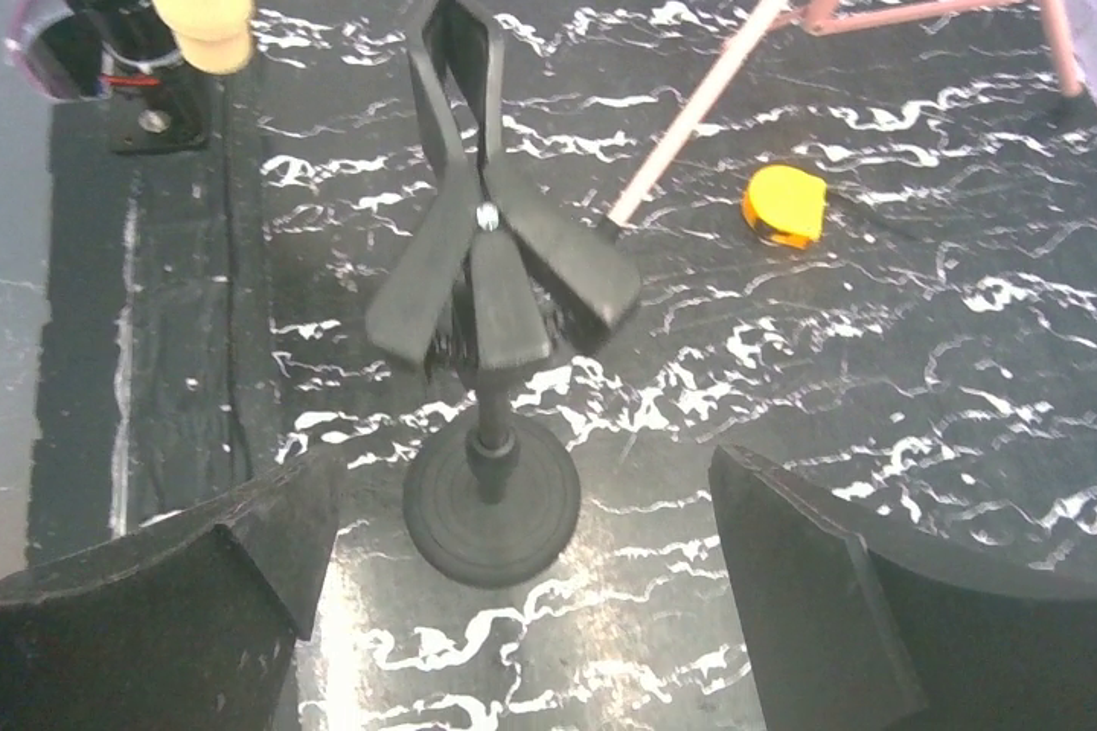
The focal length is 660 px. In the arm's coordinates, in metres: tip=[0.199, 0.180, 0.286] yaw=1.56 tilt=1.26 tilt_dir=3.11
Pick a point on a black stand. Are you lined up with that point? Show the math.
Black stand: at (474, 536)
Where the gripper would land, going straight down: (493, 570)
Gap right in the picture ≈ -0.012 m
Gap up in the picture ≈ 0.020 m
Picture right, in the arm's axes = (cos(yaw), sin(yaw)) = (cos(1.56), sin(1.56)) = (0.011, 1.000)
Picture up, in the arm's axes = (-sin(yaw), cos(yaw)) = (-1.000, 0.011)
Move = gap right * picture right + gap up * picture up = -0.012 * (0.011, 1.000) + 0.020 * (-1.000, 0.011) = (-0.020, -0.012) m
Target = tip + move = (0.199, 0.180) + (-0.020, -0.012) = (0.179, 0.168) m
Length of the move = sqrt((-0.020)^2 + (-0.012)^2) = 0.023 m
Lined up (within 0.02 m)? 0.023 >= 0.02, so no
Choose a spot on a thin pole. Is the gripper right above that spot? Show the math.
Thin pole: at (742, 44)
Where the gripper would land, going straight down: (493, 570)
Gap right in the picture ≈ 0.146 m
Gap up in the picture ≈ 0.303 m
Picture right, in the arm's axes = (cos(yaw), sin(yaw)) = (cos(1.56), sin(1.56)) = (0.011, 1.000)
Picture up, in the arm's axes = (-sin(yaw), cos(yaw)) = (-1.000, 0.011)
Move = gap right * picture right + gap up * picture up = 0.146 * (0.011, 1.000) + 0.303 * (-1.000, 0.011) = (-0.301, 0.149) m
Target = tip + move = (0.199, 0.180) + (-0.301, 0.149) = (-0.102, 0.329) m
Length of the move = sqrt((-0.301)^2 + 0.149^2) = 0.336 m
Lined up (within 0.02 m)? 0.336 >= 0.02, so no
